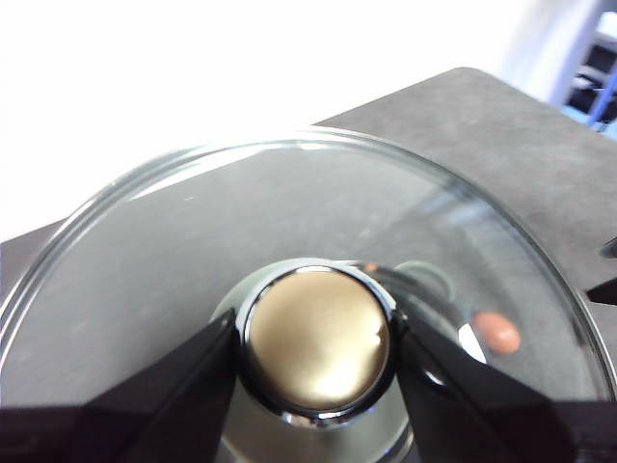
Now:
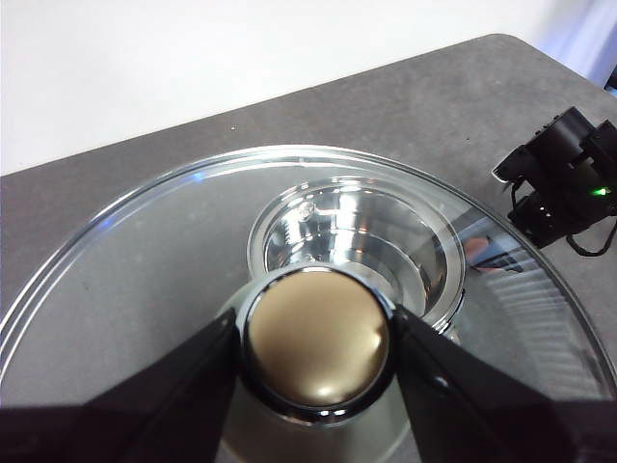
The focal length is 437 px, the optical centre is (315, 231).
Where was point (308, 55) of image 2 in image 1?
[268, 106]
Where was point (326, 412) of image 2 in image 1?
moved
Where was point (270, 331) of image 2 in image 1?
moved
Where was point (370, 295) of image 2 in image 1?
moved
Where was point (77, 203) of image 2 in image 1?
hidden
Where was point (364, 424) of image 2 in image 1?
moved
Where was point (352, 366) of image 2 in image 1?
moved
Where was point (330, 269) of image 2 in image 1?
moved
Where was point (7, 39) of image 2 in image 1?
out of view
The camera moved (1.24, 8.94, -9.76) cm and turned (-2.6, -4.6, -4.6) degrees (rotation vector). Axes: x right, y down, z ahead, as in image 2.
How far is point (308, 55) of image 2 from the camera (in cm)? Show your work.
Same point in image 1: (268, 106)
Lens distortion: small
Corrected for the turn = (268, 106) rotated by (2.6, 4.6, 4.6) degrees = (314, 83)
Shift in y = 83 - 55 = 28 px
Pixels from centre = 83 - 231 = -148 px
Depth = (focal length · move down - pixels from centre · move ahead) / shift = (437 · 8.94 - (-148) · (-9.76)) / 28 = (3906.78 - 1444.48) / 28 = 2462.3 / 28 = 87.9 cm
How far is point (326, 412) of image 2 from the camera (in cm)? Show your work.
Same point in image 1: it moved, so can't triangulate
Depth ≈ 10.0 cm
